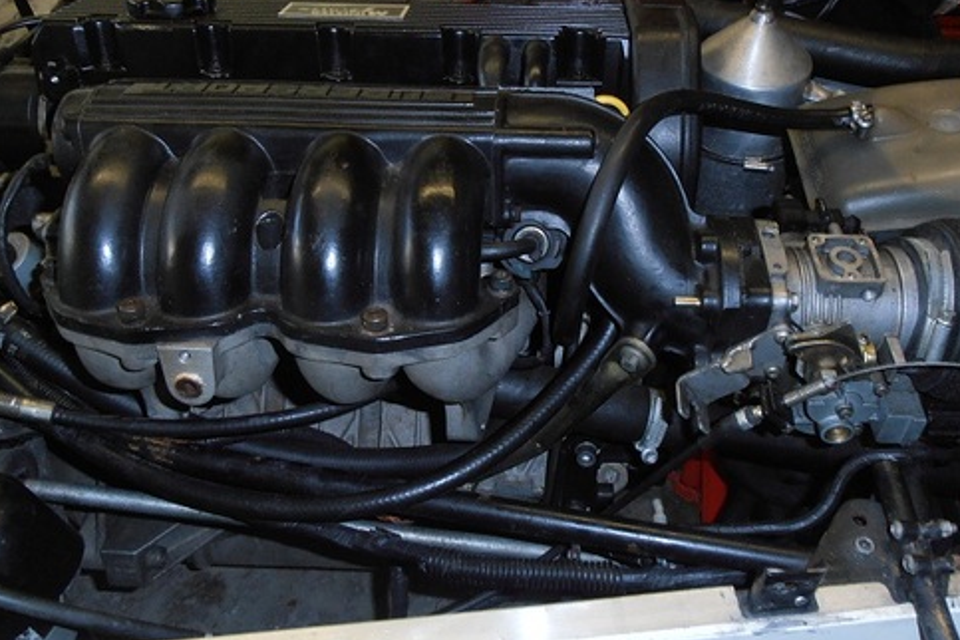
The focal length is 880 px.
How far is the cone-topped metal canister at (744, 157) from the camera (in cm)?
74.8
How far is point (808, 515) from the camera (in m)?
0.599
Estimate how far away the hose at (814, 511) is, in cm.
61.6
